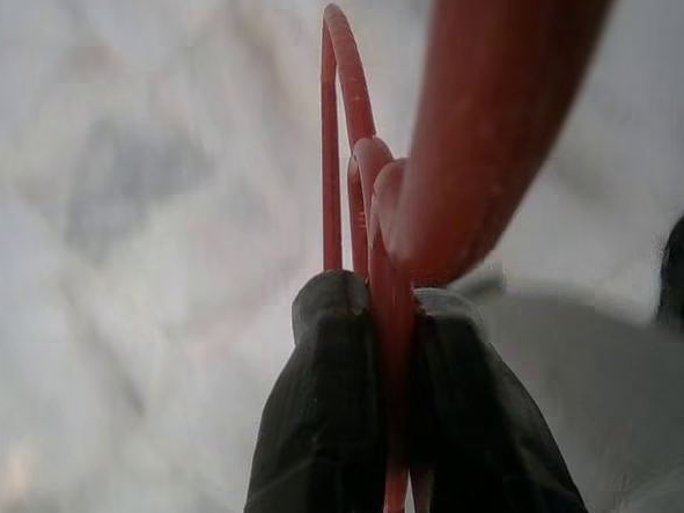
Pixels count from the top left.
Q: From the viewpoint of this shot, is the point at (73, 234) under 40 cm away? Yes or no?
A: no
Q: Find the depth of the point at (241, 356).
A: 70.0 cm
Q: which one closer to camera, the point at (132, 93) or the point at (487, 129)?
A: the point at (487, 129)
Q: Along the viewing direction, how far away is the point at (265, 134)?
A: 65.0 cm
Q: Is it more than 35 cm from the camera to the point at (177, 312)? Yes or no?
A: yes
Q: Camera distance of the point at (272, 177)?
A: 65.6 cm
